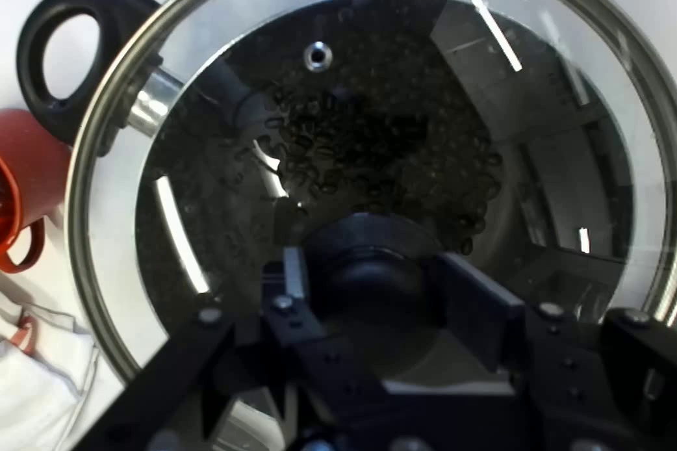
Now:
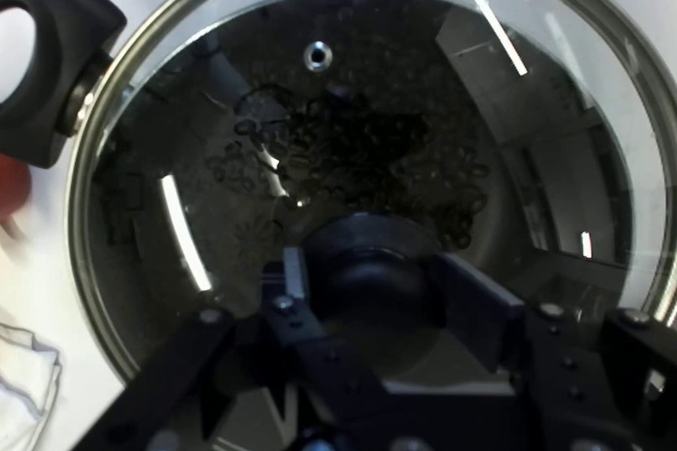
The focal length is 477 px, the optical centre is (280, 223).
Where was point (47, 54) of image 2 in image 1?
[107, 54]
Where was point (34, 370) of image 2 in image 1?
[74, 352]
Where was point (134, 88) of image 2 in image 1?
[185, 83]
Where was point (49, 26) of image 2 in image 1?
[112, 30]
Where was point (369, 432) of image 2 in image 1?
on the gripper
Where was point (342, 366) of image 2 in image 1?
on the gripper
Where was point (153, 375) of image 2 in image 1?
on the gripper
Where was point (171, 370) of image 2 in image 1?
on the gripper
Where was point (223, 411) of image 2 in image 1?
on the gripper
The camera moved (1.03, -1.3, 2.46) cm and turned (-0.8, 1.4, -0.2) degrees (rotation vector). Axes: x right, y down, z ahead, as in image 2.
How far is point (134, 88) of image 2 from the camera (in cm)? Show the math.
In image 1: (185, 83)
Lens distortion: small
With the camera's turn undone = (185, 83) rotated by (0.8, -1.4, 0.2) degrees = (173, 75)
Parallax in x = 173 − 134 = 39 px
Pixels from centre = 173 − 280 = -107 px
Depth = (focal length × move right − pixels from centre × move ahead) ÷ parallax = (477 × 1.03 − (-107) × 2.46) ÷ 39 = (491.31 − (-263.22)) ÷ 39 = 754.53 ÷ 39 = 19.3 cm
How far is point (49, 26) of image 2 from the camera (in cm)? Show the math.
In image 1: (112, 30)
Lens distortion: small
With the camera's turn undone = (112, 30) rotated by (0.8, -1.4, 0.2) degrees = (98, 20)
Parallax in x = 98 − 49 = 49 px
Pixels from centre = 98 − 280 = -182 px
Depth = (focal length × move right − pixels from centre × move ahead) ÷ parallax = (477 × 1.03 − (-182) × 2.46) ÷ 49 = (491.31 − (-447.72)) ÷ 49 = 939.03 ÷ 49 = 19.2 cm
